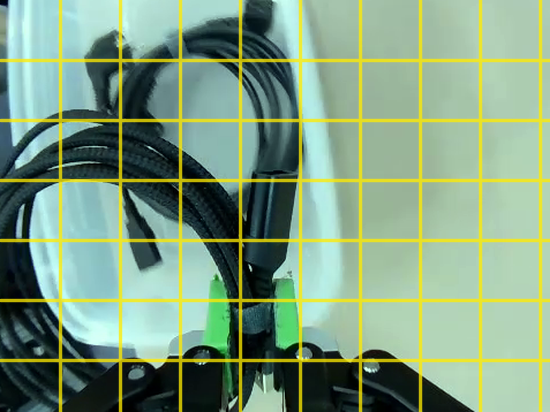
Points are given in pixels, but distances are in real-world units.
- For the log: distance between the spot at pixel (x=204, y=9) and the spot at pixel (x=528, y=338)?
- 40.1 centimetres
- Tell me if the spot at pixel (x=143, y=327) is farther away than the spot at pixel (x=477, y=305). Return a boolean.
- False
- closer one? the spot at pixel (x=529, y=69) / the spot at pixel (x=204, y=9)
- The spot at pixel (x=529, y=69)
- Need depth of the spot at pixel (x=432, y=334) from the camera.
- 32.4 centimetres
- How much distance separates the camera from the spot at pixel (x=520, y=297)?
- 30.4 centimetres
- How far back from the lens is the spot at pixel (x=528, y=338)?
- 30.4 centimetres
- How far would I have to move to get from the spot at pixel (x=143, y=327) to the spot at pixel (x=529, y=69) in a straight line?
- 35.3 centimetres
